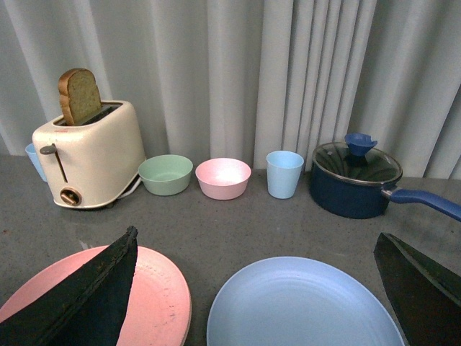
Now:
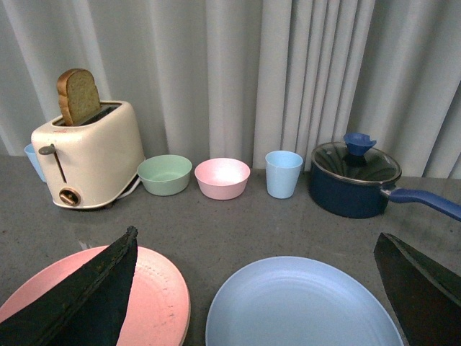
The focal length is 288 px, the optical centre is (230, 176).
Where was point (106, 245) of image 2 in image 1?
[107, 245]
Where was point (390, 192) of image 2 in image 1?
[391, 193]
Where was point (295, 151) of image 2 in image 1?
[296, 151]
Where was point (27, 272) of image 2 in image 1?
[28, 272]
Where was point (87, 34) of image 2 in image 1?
[88, 33]
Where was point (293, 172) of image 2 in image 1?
[294, 172]
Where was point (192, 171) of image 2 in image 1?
[193, 171]
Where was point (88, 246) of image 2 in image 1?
[88, 246]
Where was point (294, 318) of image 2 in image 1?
[295, 319]
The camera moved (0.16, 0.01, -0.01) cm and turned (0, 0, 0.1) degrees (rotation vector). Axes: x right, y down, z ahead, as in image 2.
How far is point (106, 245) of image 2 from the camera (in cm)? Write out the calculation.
Same point in image 1: (107, 245)
Lens distortion: small
With the camera's turn undone = (107, 245) rotated by (0, 0, -0.1) degrees = (107, 245)
Disparity in x = 107 − 106 = 1 px, too small to triangulate
Depth by eye ≈ 47.6 cm
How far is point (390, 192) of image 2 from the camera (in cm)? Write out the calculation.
Same point in image 1: (391, 193)
Lens distortion: small
With the camera's turn undone = (391, 193) rotated by (0, 0, -0.1) degrees = (391, 193)
Disparity in x = 391 − 390 = 1 px, too small to triangulate
Depth by eye ≈ 49.8 cm
